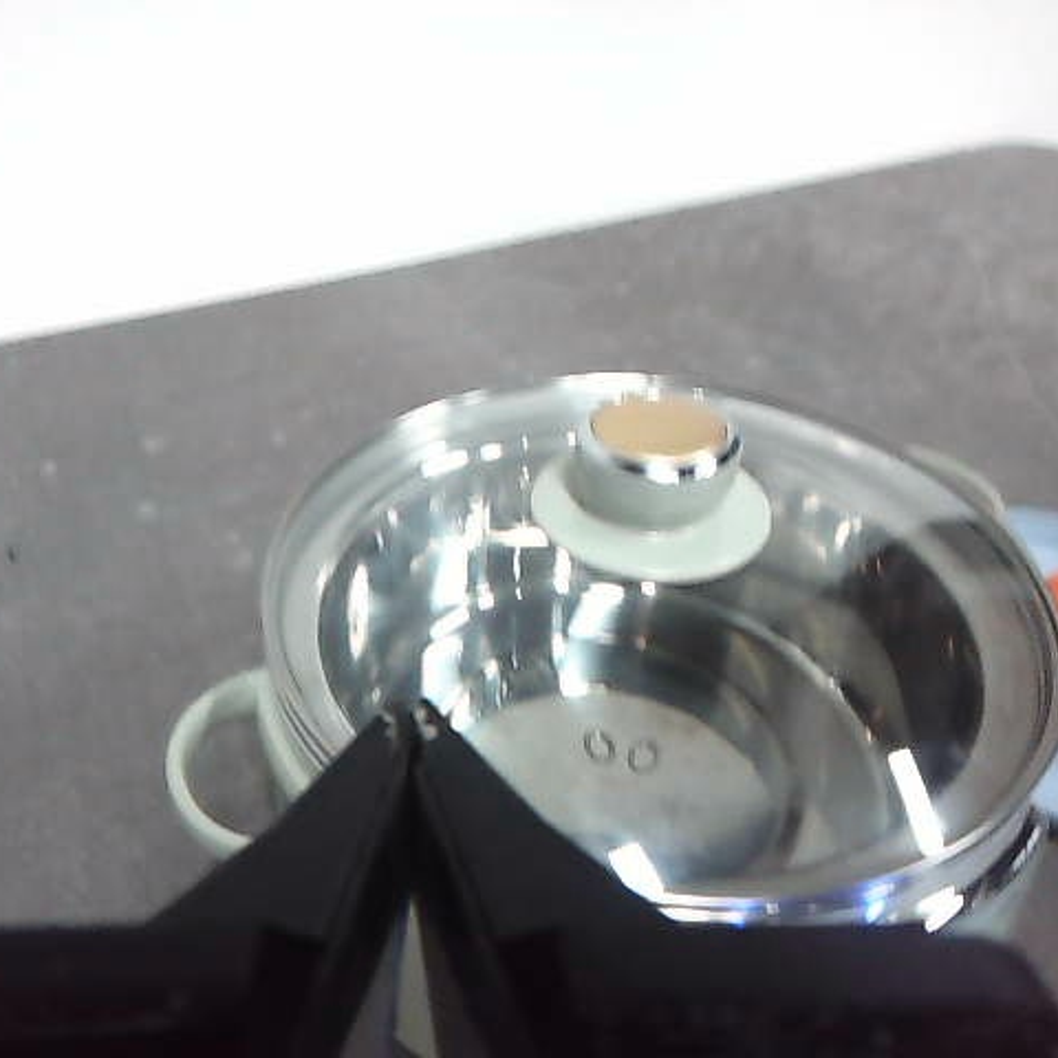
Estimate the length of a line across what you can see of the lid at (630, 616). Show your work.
Actual size ≈ 23.6 cm
Endpoints: (311, 490), (1037, 778)
Size in pixels = √((1037 − 311)² + (778 − 490)²) = 781 px
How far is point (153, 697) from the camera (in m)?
0.474
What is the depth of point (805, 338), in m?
0.715
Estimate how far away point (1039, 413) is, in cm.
62.5
